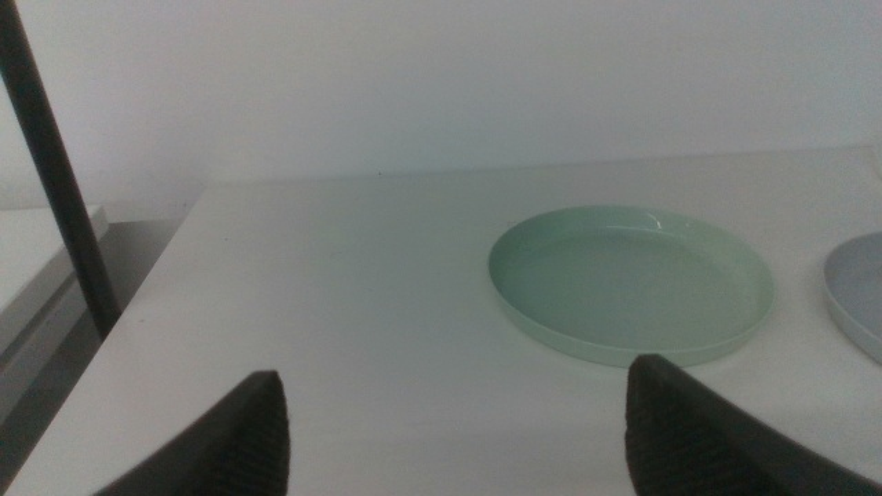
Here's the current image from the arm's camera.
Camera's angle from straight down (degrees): 61
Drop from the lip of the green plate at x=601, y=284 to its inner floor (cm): 1.5
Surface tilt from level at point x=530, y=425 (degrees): 0
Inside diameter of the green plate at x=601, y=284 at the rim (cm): 17.7
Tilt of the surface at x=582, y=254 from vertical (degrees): 89
